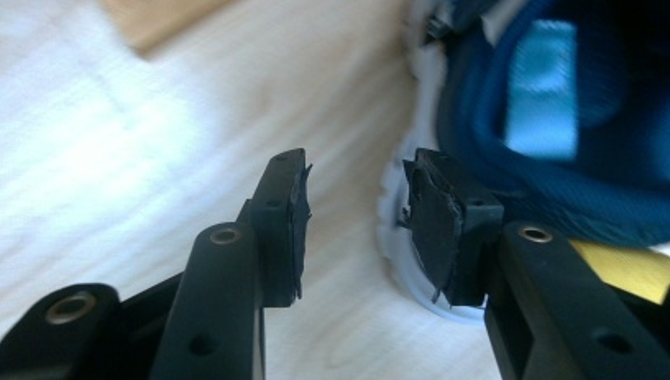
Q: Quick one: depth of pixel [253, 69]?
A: About 0.183m
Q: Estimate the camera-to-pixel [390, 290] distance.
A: About 0.170m
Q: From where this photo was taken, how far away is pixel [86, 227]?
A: About 0.168m
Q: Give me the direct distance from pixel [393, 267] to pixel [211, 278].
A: About 0.121m
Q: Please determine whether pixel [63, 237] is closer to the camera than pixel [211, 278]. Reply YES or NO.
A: NO
